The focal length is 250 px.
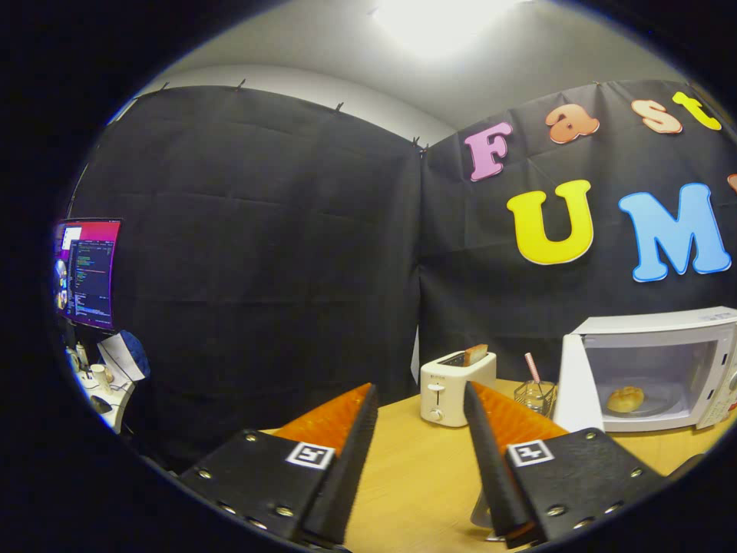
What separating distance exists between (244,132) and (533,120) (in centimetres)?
117.4

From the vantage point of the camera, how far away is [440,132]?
6.310 feet

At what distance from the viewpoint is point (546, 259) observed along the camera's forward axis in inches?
25.01

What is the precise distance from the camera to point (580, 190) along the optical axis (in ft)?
1.762

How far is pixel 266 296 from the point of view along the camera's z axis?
30.84 inches

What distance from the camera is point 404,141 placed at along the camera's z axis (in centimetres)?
114.5

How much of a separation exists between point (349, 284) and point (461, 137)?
973 mm

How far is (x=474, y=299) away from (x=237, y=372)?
2.904 feet

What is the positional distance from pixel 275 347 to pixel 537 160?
1.192 metres

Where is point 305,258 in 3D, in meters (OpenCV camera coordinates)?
(-0.220, -0.072, 0.856)

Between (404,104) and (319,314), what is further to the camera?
(404,104)

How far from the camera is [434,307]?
98.5cm

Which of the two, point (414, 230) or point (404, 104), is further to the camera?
point (404, 104)

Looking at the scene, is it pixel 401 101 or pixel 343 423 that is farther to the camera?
pixel 401 101

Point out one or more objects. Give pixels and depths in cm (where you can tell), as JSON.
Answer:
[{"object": "white toaster", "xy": [454, 388], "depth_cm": 43.8}, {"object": "round bread roll", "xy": [626, 398]}, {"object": "lit monitor", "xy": [87, 273]}, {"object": "white microwave", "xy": [662, 369]}, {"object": "cluttered side desk", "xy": [104, 384]}, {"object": "small clear glass", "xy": [536, 395]}]

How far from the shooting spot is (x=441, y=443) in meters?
0.389

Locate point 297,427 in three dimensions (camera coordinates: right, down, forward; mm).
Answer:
(-37, 76, 92)

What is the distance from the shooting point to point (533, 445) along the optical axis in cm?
5.5
